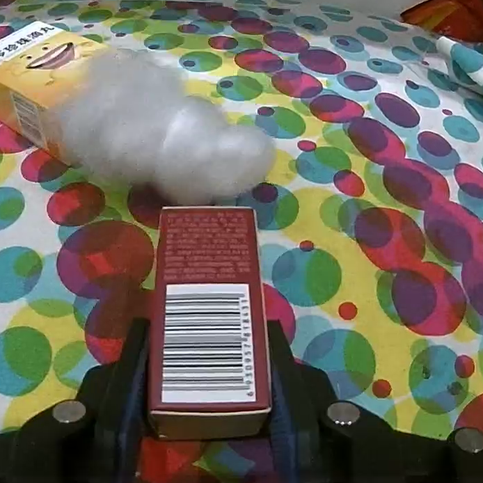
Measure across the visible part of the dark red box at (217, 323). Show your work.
True size: about 2.8 cm
Edges: (152, 323), (265, 323)
Apparent size = 265 - 152 = 113 px
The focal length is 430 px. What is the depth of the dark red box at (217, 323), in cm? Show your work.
Depth = focal length * true size / apparent size = 430 * 2.8 / 113 = 10.7 cm
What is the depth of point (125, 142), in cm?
14.1
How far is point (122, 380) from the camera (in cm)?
8.5
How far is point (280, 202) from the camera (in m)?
0.169
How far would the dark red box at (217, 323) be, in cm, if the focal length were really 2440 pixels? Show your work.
Depth = focal length * true size / apparent size = 2440 * 2.8 / 113 = 60.5 cm
